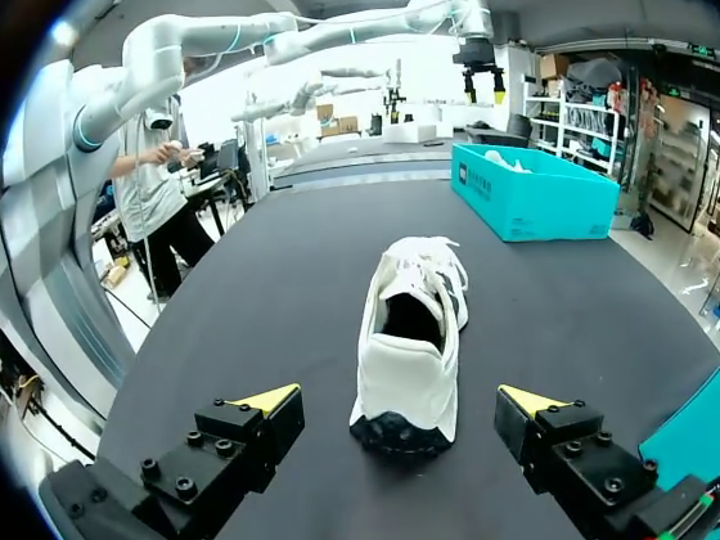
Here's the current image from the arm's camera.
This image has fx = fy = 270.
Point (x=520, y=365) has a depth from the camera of 23.3 centimeters.
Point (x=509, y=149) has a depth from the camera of 67.6 centimeters.
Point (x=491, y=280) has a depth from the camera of 36.1 centimeters.
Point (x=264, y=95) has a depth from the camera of 160.0 centimeters.
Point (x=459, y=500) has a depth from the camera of 13.9 centimeters.
